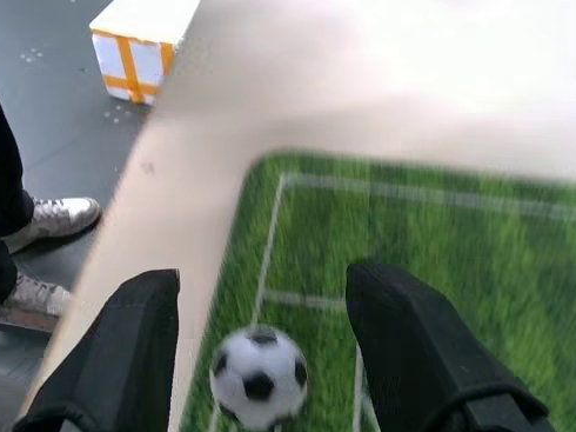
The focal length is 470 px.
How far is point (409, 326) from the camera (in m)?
0.07
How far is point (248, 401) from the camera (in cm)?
10.2
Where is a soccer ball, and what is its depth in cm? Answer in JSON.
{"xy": [259, 369], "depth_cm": 10.1}
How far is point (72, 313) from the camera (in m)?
0.14
